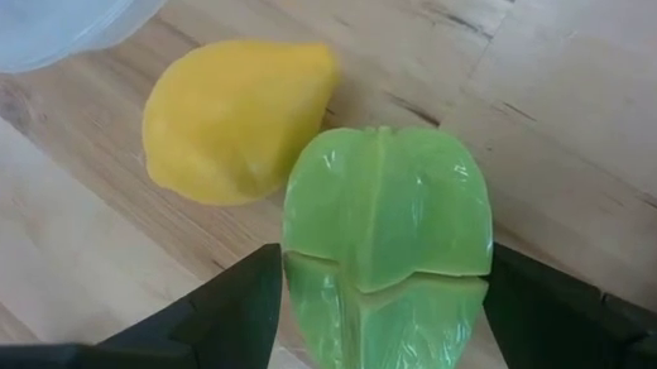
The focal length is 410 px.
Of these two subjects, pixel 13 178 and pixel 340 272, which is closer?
pixel 340 272

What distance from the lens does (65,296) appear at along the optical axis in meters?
0.190

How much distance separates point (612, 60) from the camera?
0.321 ft

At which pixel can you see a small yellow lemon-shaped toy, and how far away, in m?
[233, 121], 0.100 m

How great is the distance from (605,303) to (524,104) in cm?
5.8

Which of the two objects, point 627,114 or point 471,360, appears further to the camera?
point 471,360

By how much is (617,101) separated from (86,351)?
0.386 ft

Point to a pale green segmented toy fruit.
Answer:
(385, 254)

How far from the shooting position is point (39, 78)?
0.177 meters

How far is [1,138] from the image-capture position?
0.629ft

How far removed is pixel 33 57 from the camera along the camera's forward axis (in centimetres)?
11.3

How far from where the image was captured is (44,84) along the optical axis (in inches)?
6.94

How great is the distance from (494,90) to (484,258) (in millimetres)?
48

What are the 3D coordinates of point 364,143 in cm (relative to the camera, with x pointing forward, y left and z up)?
(8.8, -0.8, 0.9)

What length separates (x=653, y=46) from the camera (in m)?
0.094

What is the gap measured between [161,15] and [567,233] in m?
0.149

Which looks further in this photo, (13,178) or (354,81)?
(13,178)

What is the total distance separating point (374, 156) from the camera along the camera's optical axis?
86mm

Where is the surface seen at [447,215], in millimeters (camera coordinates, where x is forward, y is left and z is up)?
(87, -26, -7)
